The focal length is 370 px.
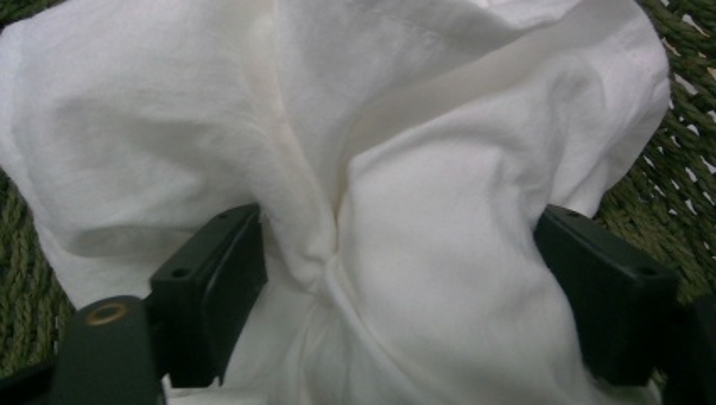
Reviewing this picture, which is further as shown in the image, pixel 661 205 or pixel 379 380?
pixel 661 205

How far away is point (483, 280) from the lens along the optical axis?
6.7 cm

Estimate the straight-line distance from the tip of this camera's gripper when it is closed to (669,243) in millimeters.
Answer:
121

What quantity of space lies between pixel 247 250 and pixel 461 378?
0.168 feet

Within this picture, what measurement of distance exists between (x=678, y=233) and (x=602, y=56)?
105 millimetres

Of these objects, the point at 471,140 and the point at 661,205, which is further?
the point at 661,205

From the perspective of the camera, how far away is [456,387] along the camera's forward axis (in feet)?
0.21

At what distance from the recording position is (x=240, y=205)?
0.09 meters

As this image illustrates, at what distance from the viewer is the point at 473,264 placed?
6.7 cm

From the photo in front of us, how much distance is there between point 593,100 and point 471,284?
55 millimetres

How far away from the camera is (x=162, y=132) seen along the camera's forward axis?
81 millimetres

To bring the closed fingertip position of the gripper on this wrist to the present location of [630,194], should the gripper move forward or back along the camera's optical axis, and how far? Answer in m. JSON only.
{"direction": "forward", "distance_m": 0.044}

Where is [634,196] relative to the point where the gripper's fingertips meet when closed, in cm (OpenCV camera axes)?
(10.9, -1.0, 4.3)

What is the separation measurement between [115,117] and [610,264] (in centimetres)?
10.6

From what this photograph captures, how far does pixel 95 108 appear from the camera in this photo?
3.12 inches

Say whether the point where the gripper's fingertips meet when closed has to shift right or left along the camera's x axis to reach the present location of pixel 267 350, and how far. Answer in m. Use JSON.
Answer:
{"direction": "left", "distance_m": 0.031}

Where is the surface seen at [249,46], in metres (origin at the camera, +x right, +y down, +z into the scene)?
(-0.024, -0.034, 0.079)

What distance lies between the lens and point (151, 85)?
0.08m

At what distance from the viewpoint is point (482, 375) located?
0.06 meters

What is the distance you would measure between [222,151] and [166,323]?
3.7cm

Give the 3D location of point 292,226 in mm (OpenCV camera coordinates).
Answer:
(-14, 5, 81)

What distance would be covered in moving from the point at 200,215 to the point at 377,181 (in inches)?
1.73

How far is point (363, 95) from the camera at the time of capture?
0.07 meters

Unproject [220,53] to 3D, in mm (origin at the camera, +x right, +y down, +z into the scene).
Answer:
(-30, -32, 78)
